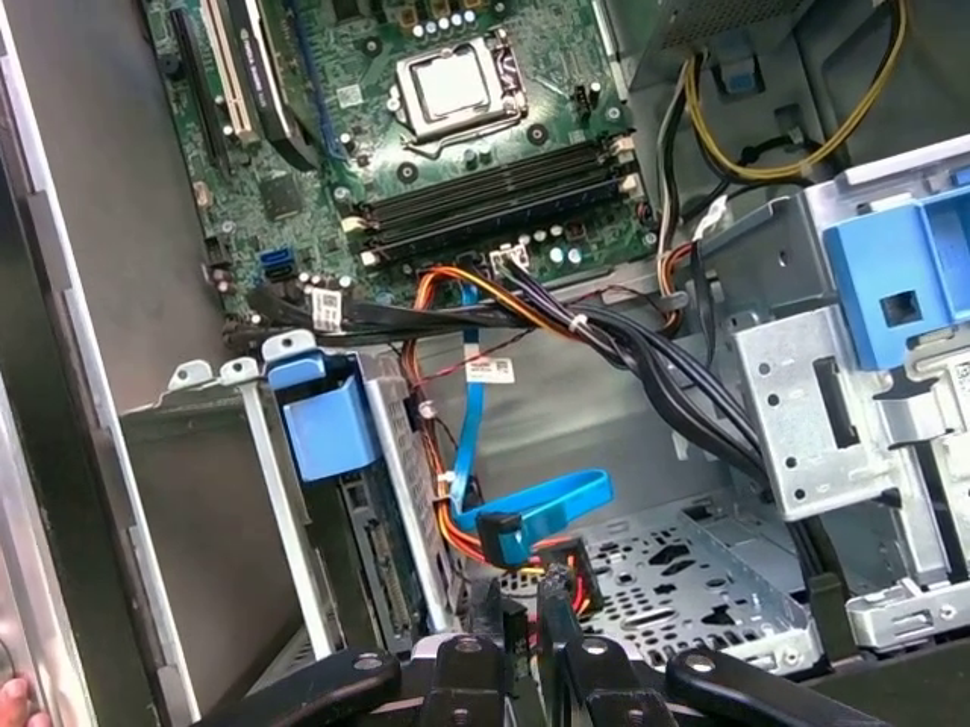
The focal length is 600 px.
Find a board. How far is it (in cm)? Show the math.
Pixel: (338, 67)
Endpoints: (188, 172), (625, 110)
Size in pixels = √((625 − 188)² + (172 − 110)²) = 441 px
Physical size ≈ 24.7 cm
Distance from the camera = focal length × physical size / size in pixels = 600 × 24.7 / 441 = 33.6 cm
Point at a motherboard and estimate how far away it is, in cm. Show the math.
Pixel: (372, 143)
Endpoints: (186, 160), (628, 119)
Size in pixels = √((628 − 186)² + (160 − 119)²) = 444 px
Physical size ≈ 24.9 cm
Distance from the camera = focal length × physical size / size in pixels = 600 × 24.9 / 444 = 33.6 cm
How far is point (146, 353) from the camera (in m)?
0.25
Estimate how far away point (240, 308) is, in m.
0.33
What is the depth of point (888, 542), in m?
0.19
